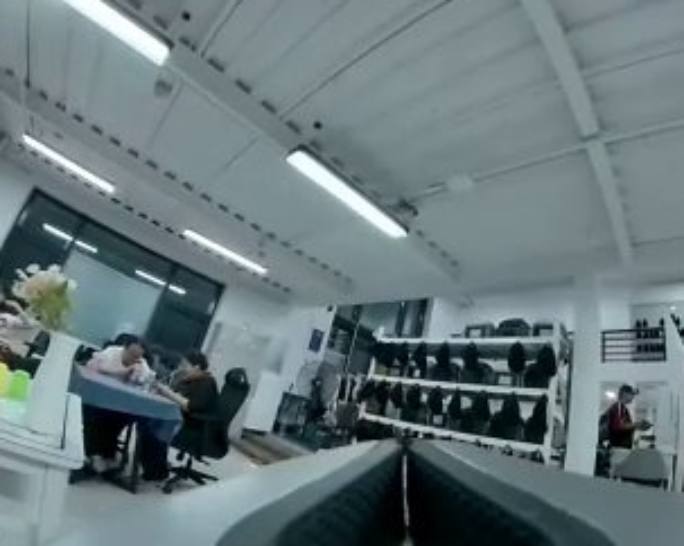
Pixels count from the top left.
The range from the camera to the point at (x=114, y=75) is 2.5 m.
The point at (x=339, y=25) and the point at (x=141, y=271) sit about 5.0 m from each other.
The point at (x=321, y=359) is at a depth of 5.9 m.
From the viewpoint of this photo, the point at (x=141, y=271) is 5.4 m away.
